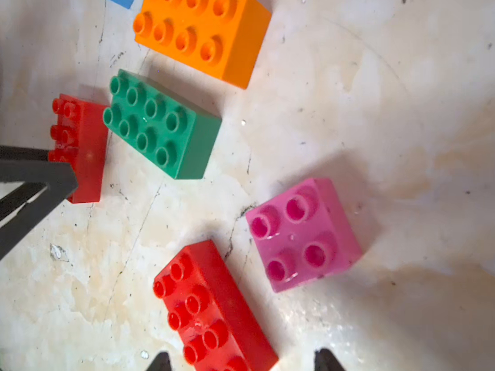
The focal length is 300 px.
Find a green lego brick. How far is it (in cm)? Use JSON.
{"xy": [172, 133], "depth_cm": 13.9}
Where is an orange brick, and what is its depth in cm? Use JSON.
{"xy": [202, 23], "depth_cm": 13.2}
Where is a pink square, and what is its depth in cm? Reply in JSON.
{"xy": [301, 230], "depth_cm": 11.0}
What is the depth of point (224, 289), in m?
0.145
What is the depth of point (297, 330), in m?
0.136
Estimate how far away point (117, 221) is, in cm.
20.9
